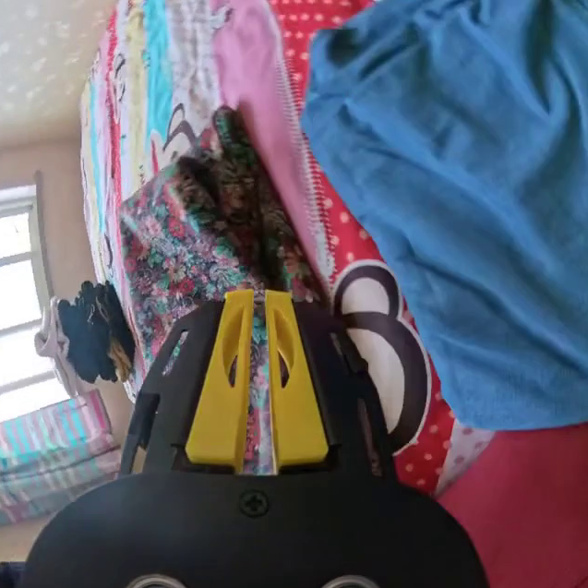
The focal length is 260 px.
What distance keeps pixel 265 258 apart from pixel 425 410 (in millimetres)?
165

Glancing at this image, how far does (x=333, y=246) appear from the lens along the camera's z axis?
179 millimetres

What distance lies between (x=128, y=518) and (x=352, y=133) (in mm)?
183

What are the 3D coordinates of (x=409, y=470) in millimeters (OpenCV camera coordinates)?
(94, 131, 162)

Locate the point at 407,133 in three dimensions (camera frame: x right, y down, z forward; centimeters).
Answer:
(5.9, -7.9, 11.0)

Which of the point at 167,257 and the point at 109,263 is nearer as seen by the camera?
the point at 167,257

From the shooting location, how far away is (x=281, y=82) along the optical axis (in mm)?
171

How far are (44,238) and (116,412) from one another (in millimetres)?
1051

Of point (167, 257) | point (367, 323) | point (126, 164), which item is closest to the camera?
point (367, 323)

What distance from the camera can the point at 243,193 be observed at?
0.681 ft

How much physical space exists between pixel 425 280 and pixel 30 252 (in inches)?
69.40

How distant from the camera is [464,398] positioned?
0.118 metres

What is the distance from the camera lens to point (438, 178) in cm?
10.8

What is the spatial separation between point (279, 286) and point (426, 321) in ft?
0.375

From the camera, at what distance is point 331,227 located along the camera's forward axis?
17.6 cm

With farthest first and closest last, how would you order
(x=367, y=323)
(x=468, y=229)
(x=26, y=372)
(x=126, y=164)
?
(x=26, y=372), (x=126, y=164), (x=367, y=323), (x=468, y=229)

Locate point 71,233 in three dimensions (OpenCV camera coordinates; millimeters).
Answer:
(-1164, -346, 1024)

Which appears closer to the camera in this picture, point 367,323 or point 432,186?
point 432,186

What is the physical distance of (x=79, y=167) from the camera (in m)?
1.023

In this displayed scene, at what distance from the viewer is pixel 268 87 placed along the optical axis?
0.180 metres

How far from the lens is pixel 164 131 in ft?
0.968

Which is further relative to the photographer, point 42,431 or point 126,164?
point 42,431
